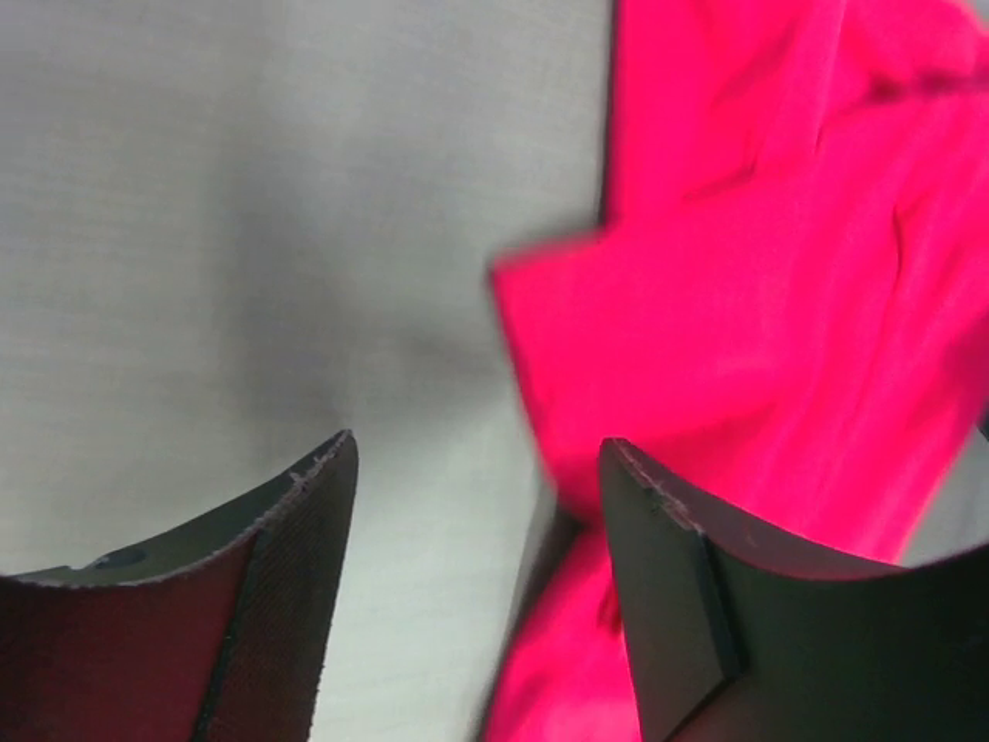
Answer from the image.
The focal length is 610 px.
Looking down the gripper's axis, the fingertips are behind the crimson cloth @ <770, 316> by 7 cm.
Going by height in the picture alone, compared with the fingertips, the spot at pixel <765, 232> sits higher.
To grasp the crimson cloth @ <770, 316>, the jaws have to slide right.
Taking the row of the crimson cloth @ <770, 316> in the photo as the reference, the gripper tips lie below it.
